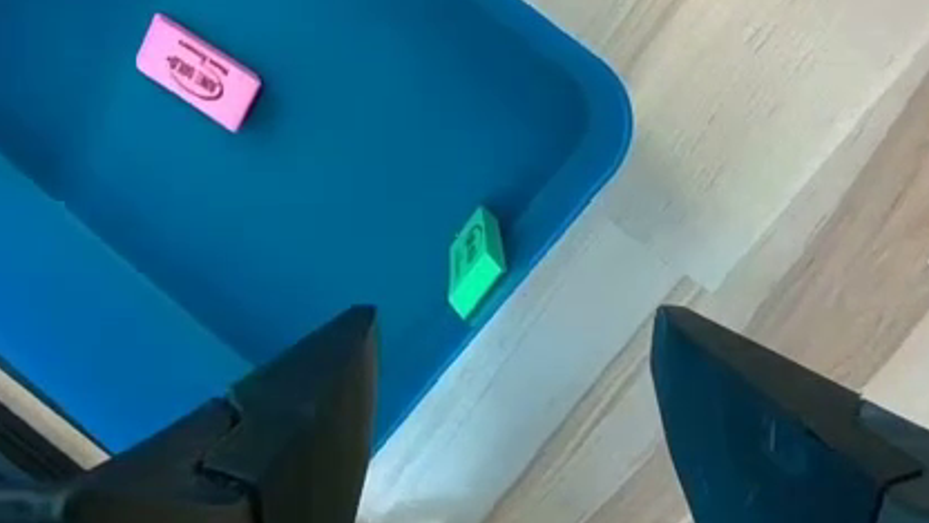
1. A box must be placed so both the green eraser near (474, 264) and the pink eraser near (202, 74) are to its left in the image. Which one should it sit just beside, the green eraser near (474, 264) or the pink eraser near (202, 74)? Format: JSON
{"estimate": "the green eraser"}
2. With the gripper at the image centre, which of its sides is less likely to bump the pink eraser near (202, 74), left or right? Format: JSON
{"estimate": "right"}
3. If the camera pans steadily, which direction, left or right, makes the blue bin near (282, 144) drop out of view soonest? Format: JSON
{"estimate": "right"}
